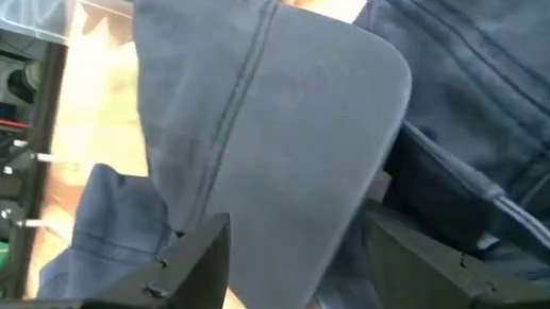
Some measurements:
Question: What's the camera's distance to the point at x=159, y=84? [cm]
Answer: Approximately 17.3 centimeters

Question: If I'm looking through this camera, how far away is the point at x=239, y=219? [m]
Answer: Approximately 0.143 meters

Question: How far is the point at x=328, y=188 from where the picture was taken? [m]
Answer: Approximately 0.120 meters

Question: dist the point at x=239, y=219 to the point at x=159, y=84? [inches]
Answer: Approximately 3.2 inches

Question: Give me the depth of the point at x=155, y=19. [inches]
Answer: Approximately 7.1 inches

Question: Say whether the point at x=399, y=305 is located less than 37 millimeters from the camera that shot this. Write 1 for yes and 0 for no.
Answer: 0

